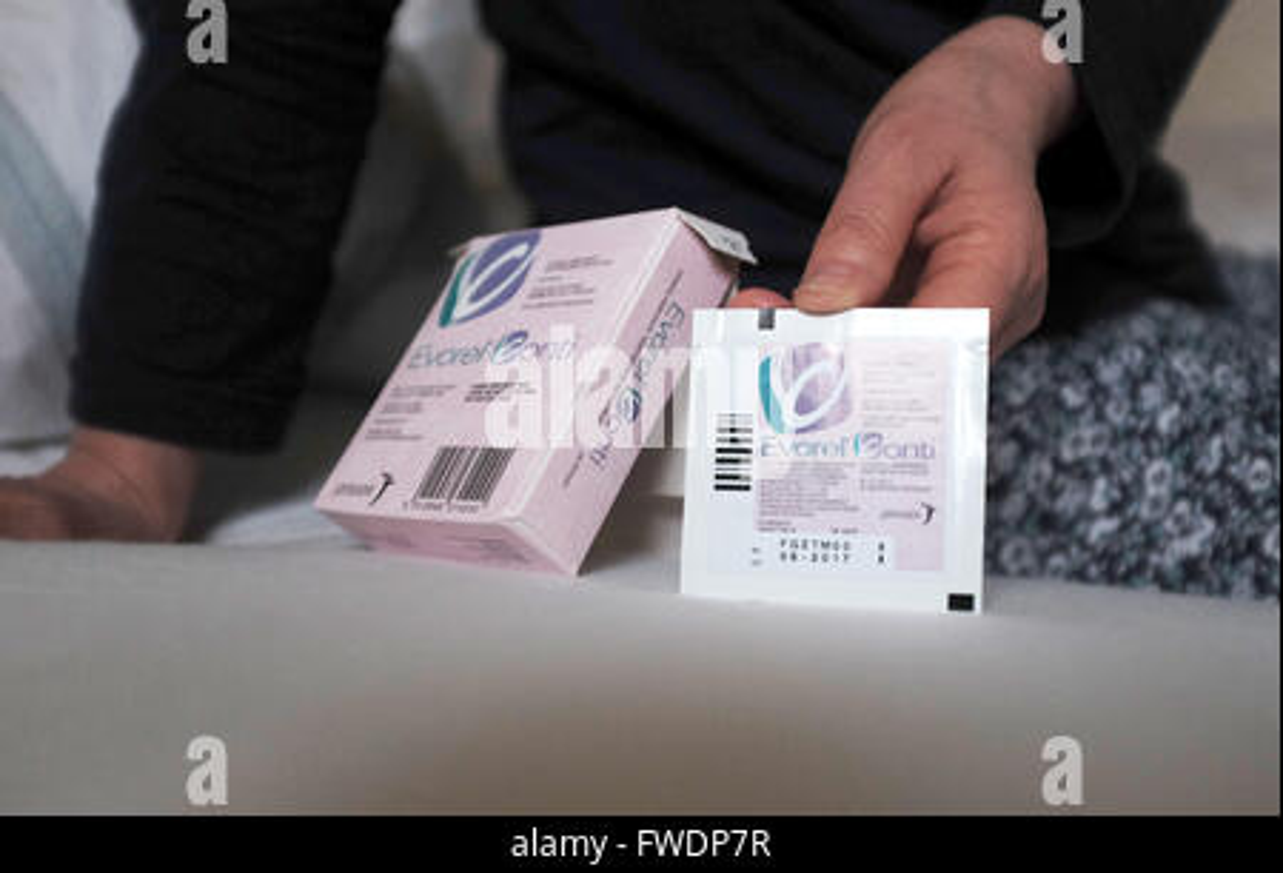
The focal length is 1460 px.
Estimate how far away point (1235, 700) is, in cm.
28.9
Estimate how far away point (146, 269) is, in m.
0.48
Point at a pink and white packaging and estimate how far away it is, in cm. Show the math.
Location: (534, 392)
Edges: (380, 546), (699, 221)
Size in pixels = sqrt((699 - 380)^2 + (546 - 221)^2) = 455 px
True size: about 11.3 cm
Distance = focal length * true size / size in pixels = 1460 * 11.3 / 455 = 36.3 cm
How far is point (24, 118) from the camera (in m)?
0.50
